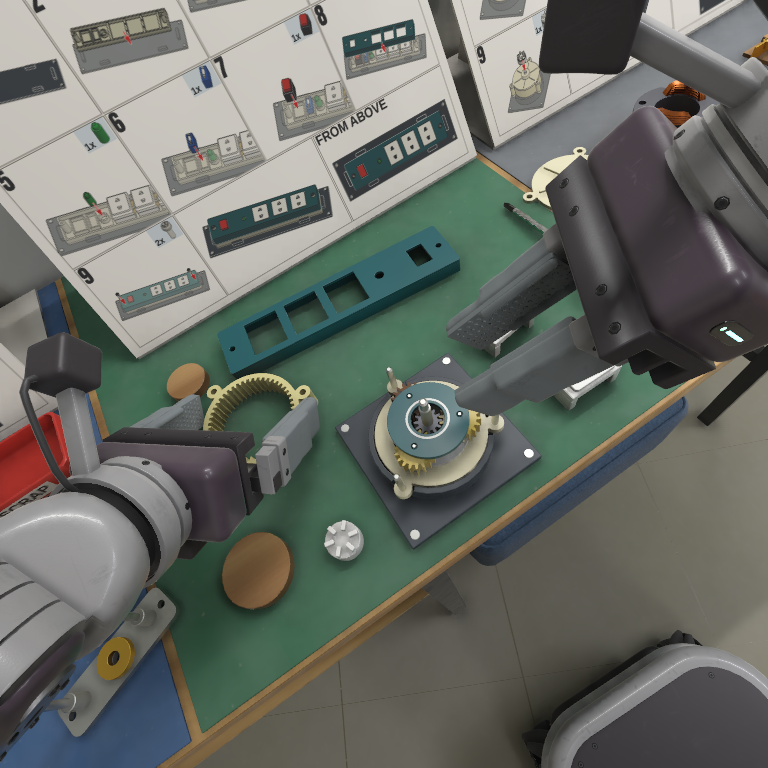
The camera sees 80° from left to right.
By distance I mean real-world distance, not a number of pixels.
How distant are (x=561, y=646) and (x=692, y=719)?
30.0 centimetres

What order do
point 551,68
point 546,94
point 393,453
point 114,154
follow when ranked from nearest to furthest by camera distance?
point 551,68, point 393,453, point 114,154, point 546,94

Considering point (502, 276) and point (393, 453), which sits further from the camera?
point (393, 453)

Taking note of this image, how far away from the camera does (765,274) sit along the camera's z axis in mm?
150

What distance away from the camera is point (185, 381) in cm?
42.6

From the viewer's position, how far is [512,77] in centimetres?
48.7

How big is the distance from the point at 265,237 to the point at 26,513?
1.090ft

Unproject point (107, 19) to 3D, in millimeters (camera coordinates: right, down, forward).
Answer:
(-217, -286, 360)

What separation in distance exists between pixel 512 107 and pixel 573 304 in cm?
25.3

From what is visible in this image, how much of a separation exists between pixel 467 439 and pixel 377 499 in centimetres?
8.4

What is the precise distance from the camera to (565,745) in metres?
0.728

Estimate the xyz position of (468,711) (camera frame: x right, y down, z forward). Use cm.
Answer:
(17.8, 69.1, 96.8)

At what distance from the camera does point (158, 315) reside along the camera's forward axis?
0.451 metres

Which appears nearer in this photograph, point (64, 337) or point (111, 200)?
point (64, 337)

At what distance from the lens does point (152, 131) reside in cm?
39.6

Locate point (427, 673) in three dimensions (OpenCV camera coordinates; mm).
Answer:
(96, 639, 1014)

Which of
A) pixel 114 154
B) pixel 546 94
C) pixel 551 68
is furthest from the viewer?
pixel 546 94

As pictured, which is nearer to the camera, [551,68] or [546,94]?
[551,68]

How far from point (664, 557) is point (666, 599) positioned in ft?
0.288

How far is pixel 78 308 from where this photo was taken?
1.699 feet

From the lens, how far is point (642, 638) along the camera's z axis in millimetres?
972

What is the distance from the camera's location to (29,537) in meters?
0.195

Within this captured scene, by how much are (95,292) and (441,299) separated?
0.320m
